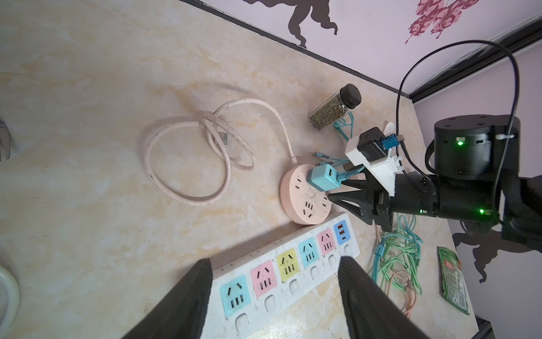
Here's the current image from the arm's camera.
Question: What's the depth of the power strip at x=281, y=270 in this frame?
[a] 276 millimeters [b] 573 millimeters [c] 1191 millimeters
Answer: [a]

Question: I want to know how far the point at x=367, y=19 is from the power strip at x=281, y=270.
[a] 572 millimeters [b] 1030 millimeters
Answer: [a]

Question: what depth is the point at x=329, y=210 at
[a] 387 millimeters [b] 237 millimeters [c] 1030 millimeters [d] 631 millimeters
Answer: [a]

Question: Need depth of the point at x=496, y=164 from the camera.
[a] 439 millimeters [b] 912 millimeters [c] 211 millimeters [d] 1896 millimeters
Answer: [c]

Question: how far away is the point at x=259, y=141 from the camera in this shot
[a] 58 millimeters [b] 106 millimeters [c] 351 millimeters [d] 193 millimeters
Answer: [c]

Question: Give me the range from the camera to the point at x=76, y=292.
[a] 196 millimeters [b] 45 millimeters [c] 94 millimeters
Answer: [a]

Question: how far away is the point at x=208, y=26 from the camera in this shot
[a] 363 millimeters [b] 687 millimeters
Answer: [a]

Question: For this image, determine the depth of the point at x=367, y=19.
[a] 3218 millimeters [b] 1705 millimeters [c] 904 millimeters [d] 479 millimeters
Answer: [d]

